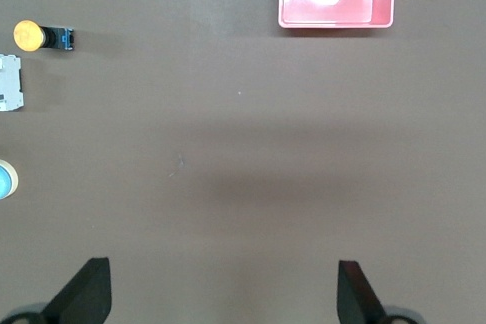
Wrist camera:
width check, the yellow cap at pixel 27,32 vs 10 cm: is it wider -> No
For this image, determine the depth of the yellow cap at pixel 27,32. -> It's 49 cm away.
